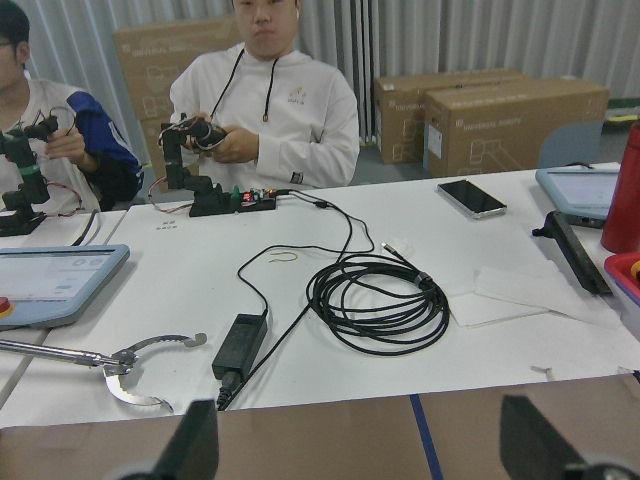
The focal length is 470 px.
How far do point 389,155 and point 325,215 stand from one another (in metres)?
2.037

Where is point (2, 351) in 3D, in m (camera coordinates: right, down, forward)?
(-0.491, 0.171, 0.710)

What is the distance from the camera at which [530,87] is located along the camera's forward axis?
261.2cm

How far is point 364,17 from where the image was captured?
2924 millimetres

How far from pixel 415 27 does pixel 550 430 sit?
127.65 inches

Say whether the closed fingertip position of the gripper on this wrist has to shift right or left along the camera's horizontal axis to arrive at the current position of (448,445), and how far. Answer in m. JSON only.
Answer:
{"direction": "right", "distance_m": 0.110}

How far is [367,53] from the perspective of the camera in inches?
119.58

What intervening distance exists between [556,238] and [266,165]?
2.422ft

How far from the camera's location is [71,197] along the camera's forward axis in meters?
1.194

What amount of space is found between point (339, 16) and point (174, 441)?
10.387 ft

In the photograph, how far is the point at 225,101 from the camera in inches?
51.79

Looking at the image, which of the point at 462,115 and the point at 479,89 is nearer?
the point at 462,115

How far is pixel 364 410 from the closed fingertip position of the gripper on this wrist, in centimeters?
35.0

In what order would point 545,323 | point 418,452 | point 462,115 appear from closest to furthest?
1. point 418,452
2. point 545,323
3. point 462,115

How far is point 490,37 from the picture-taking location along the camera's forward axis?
9.993ft

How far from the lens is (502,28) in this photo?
302.0 centimetres

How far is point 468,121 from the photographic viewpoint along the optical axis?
2.431 m

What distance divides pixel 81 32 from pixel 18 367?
2.816m

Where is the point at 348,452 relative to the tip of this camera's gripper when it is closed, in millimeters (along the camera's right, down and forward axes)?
(14, 147, 288)

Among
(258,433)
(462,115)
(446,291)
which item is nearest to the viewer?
(258,433)

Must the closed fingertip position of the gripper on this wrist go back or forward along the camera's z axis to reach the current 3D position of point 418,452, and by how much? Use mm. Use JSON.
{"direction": "forward", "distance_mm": 283}

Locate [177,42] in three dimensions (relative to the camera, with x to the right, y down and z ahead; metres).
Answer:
(-0.782, -1.069, 2.514)

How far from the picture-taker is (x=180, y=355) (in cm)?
68.0

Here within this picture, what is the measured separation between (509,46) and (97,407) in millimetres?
3269

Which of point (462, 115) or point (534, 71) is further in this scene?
point (534, 71)

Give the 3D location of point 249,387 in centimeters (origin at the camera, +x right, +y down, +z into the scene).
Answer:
(-9.7, 19.7, 62.2)

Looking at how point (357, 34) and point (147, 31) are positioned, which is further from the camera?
point (357, 34)
